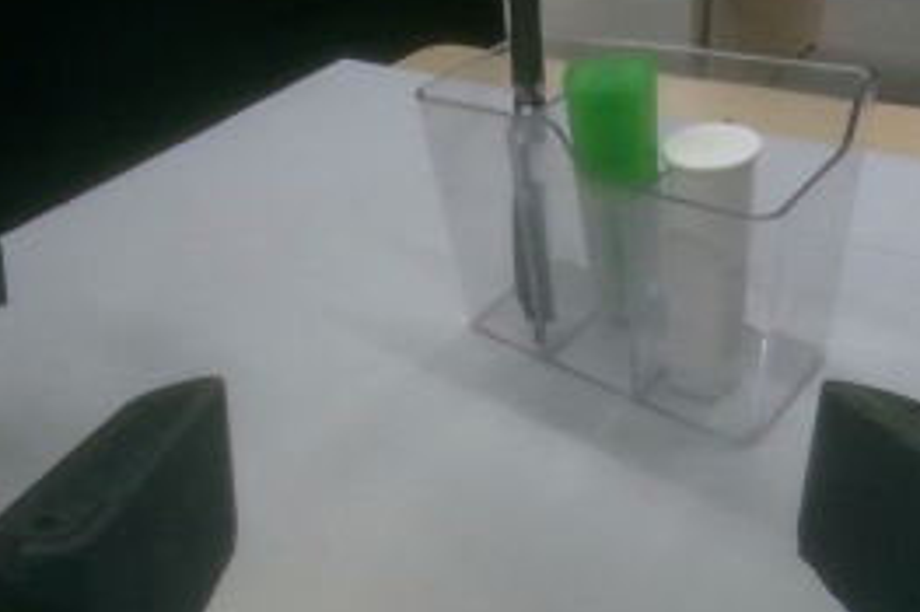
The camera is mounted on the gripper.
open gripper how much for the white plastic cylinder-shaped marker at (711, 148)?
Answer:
Approximately 2.3 cm
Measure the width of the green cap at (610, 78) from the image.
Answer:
Approximately 2.3 cm
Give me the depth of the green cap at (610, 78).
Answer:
Approximately 19.8 cm
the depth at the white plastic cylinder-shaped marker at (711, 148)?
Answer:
Approximately 21.1 cm
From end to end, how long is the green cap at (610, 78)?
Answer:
Approximately 3.4 cm
